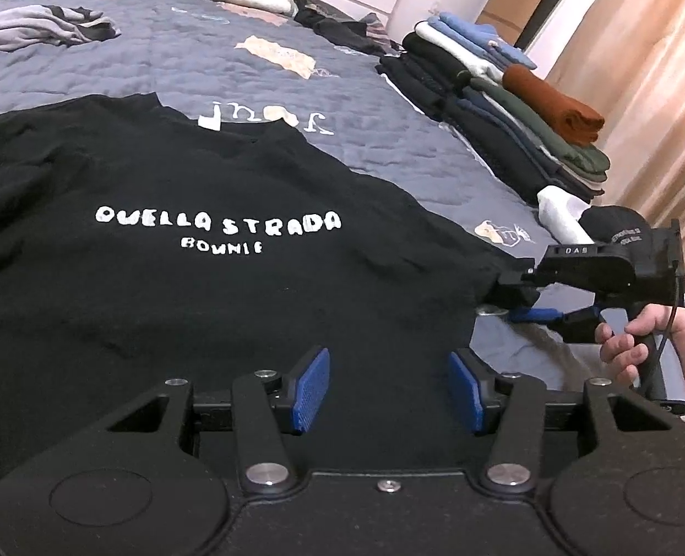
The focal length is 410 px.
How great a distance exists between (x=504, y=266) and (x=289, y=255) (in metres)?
0.26

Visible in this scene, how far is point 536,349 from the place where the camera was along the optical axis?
0.40m

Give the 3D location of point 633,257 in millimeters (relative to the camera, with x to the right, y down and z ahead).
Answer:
(244, -15, 286)

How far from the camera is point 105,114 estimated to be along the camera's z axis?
371 millimetres

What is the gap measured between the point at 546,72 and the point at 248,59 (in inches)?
59.28

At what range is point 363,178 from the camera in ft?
1.62

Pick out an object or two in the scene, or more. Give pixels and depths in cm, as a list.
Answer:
- black T-shirt (185, 234): 32.0 cm
- bed (158, 53): 60.4 cm

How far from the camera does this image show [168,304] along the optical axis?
0.26 metres

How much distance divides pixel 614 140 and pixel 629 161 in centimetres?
11.5

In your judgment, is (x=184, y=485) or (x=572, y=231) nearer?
(x=184, y=485)

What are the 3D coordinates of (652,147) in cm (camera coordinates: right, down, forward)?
(115.2, -48.4, 116.9)

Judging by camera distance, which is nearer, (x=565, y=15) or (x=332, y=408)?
(x=332, y=408)

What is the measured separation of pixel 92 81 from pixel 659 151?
1.69 meters

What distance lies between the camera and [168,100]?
48.5 cm

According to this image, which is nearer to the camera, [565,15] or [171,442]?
[171,442]

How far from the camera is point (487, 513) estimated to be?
5.2 cm

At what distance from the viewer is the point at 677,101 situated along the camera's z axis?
3.440ft

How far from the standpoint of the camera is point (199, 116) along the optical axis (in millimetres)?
484
